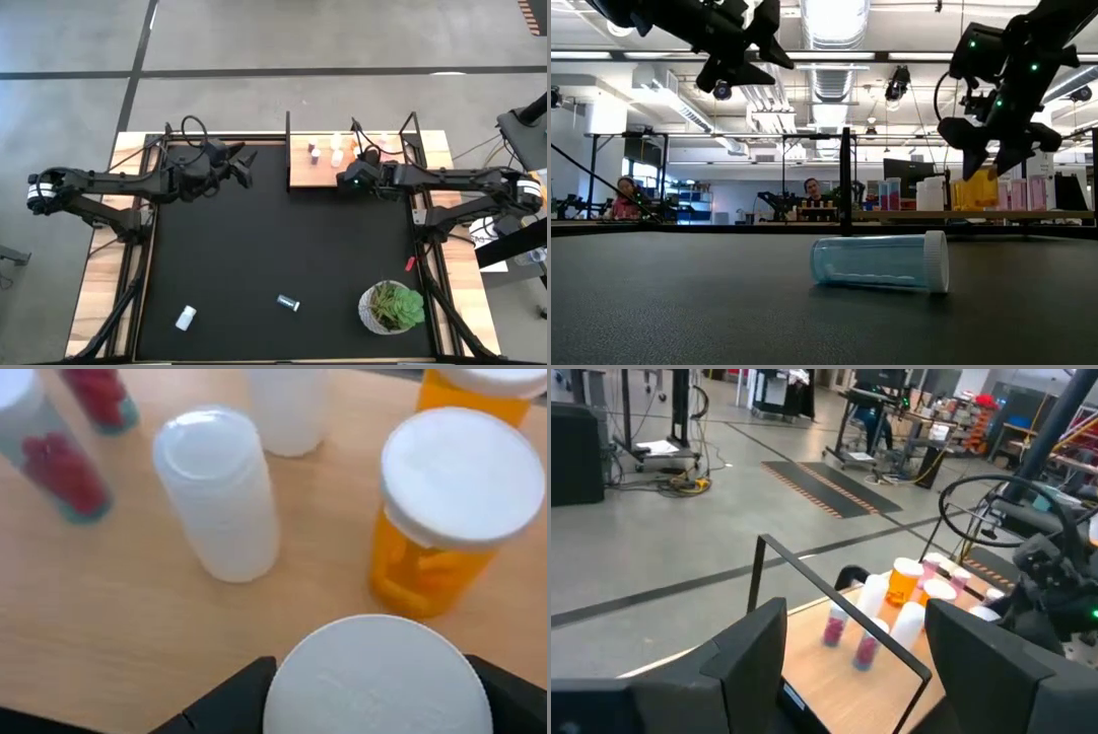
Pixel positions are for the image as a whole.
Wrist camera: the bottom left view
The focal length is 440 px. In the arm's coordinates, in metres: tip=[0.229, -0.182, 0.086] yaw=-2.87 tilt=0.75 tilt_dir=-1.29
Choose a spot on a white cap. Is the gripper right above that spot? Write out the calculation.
White cap: pixel (377, 729)
Going straight down, the gripper lands at: (379, 681)
Gap right in the image ≈ -0.002 m
Gap up in the image ≈ -0.014 m
Image right, in the arm's axes = (cos(yaw), sin(yaw)) = (cos(-2.87), sin(-2.87)) = (-0.963, -0.268)
Image up, in the arm's axes = (-sin(yaw), cos(yaw)) = (0.268, -0.963)
Move = gap right × image right + gap up × image up = -0.002 × (-0.963, -0.268) + (-0.014) × (0.268, -0.963) = (-0.002, 0.014) m
Target = tip + move = (0.229, -0.182) + (-0.002, 0.014) = (0.227, -0.168) m
Distance to move = √((-0.002)² + 0.014²) = 0.014 m
Lined up (within 0.02 m)? 0.014 < 0.02, so yes
